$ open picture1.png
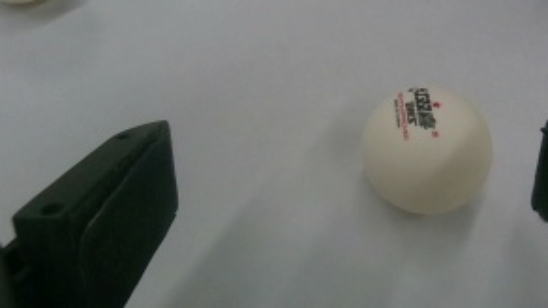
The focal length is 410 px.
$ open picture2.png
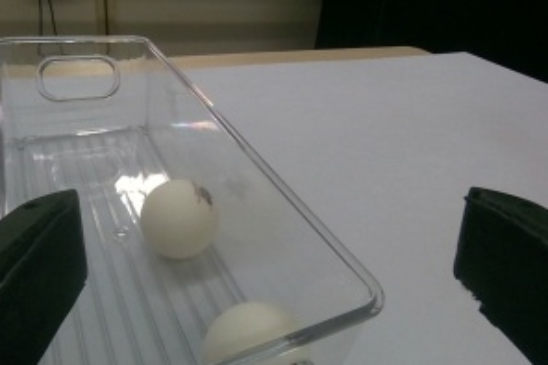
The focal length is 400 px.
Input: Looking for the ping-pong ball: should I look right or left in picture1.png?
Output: Right
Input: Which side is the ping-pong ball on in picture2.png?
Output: Left
